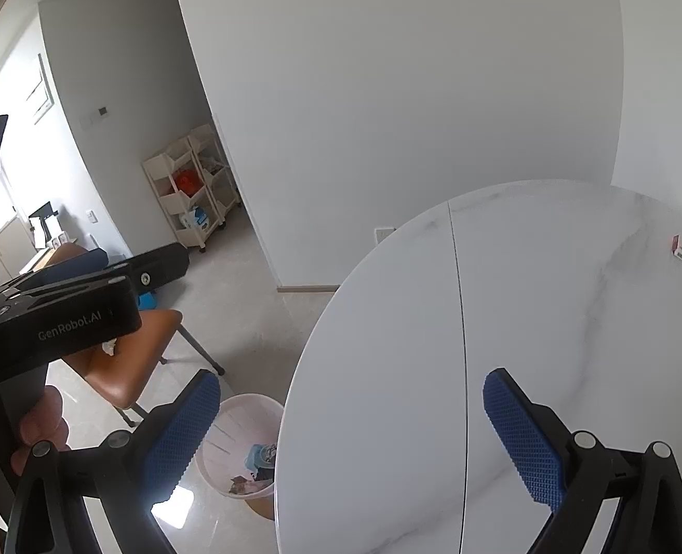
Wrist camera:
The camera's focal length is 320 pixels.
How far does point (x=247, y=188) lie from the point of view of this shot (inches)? 54.8 in
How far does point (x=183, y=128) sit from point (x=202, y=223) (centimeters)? 84.9 cm
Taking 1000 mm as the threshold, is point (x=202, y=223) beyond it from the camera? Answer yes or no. yes
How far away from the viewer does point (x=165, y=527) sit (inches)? 34.0 in
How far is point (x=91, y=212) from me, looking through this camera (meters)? 1.692 m
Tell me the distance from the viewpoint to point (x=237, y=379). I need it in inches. 55.6 in
